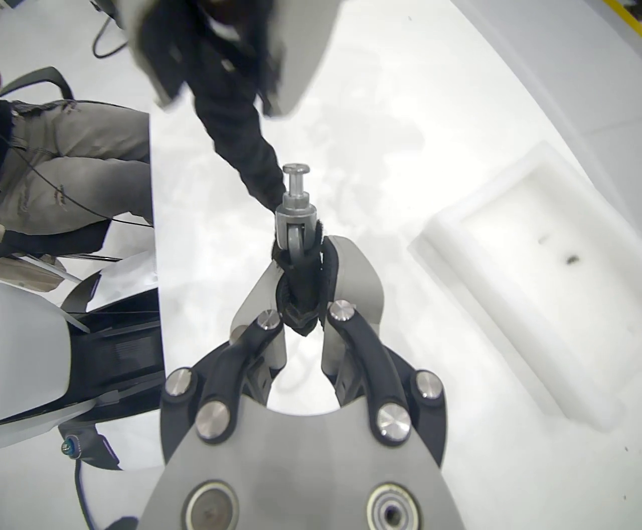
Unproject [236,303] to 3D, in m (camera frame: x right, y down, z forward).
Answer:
(-0.102, 0.064, 0.321)

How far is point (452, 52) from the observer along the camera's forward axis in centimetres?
35.5

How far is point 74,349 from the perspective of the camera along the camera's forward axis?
0.58 meters

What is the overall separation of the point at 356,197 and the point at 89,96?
7.005 ft

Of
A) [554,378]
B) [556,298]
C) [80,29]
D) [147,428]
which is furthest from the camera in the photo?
[80,29]

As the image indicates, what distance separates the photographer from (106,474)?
0.90m

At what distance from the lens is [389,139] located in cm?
33.7

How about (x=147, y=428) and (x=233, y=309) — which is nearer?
(x=233, y=309)

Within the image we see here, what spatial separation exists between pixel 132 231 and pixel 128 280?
60.1 cm

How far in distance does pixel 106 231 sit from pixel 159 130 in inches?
15.99

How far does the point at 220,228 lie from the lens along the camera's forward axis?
0.35m

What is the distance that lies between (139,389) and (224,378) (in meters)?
0.83

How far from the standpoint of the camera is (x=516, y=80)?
32.2cm

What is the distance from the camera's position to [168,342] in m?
0.33

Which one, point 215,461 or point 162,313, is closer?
point 215,461

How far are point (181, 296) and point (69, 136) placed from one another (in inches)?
24.87

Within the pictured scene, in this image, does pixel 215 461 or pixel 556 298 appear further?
pixel 556 298

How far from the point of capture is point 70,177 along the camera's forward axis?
54.2 cm

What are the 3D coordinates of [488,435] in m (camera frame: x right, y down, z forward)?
(0.186, 0.188, 0.232)

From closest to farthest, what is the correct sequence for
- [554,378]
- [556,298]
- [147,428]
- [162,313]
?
[554,378], [556,298], [162,313], [147,428]

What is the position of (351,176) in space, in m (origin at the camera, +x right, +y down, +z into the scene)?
(0.054, -0.112, 0.334)

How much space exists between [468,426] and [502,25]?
1.73 metres

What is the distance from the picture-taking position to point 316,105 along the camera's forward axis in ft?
1.24
